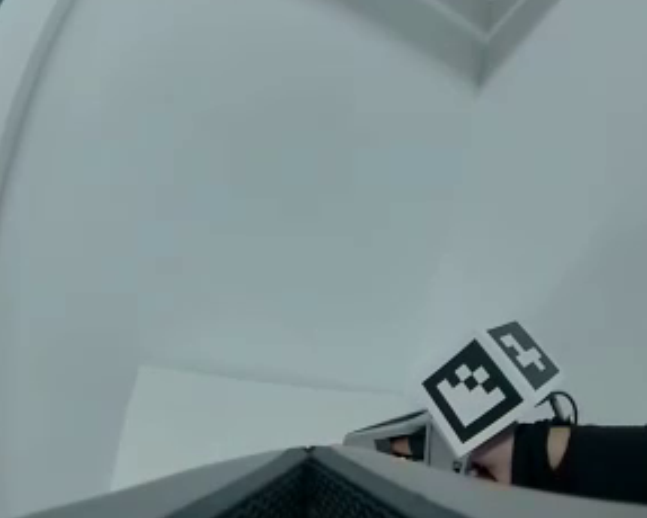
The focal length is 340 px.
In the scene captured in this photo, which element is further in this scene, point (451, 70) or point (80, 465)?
point (451, 70)

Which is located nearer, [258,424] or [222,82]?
[258,424]

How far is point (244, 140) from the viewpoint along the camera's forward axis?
0.614 meters

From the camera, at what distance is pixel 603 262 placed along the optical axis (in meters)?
0.478

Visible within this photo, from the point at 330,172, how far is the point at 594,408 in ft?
2.085

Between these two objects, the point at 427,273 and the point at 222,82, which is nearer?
the point at 222,82

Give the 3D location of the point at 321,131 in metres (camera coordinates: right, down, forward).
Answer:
(-0.004, -0.256, 0.666)

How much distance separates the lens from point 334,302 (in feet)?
2.330

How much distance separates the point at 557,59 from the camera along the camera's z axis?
1.989 feet

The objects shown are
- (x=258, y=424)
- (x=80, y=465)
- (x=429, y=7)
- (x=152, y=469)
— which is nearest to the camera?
(x=152, y=469)

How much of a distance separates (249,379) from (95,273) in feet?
1.165

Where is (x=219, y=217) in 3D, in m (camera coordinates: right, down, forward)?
(-0.190, -0.078, 0.609)

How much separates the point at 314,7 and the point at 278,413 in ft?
2.615

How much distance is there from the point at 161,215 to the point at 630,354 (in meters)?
0.806

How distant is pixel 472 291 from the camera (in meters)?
0.704

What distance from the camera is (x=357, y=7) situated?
2.195 ft

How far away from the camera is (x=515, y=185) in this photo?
0.662 metres

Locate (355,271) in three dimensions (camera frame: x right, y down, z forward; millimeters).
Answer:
(67, 26, 721)

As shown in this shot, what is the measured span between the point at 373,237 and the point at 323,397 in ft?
1.155

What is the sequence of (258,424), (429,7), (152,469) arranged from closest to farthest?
1. (152,469)
2. (258,424)
3. (429,7)

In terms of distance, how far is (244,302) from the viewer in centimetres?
63.9

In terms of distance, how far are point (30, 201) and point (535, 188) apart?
37.11 inches

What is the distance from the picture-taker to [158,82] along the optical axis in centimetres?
54.7
